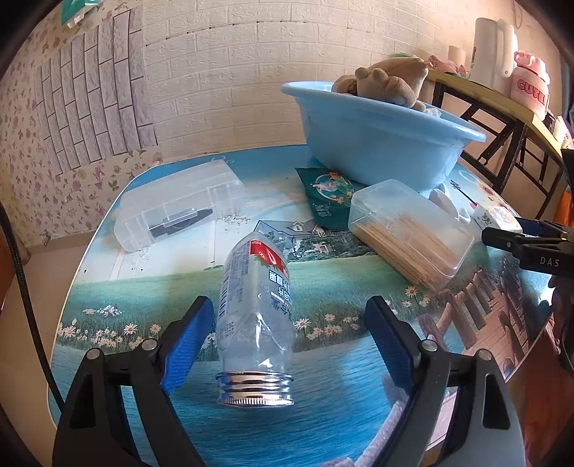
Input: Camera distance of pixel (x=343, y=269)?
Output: 0.141 m.
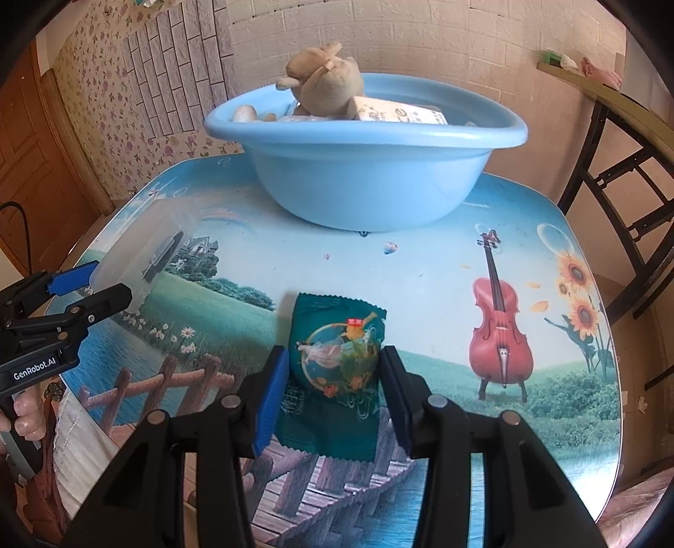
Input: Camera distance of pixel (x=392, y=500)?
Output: 0.084 m.
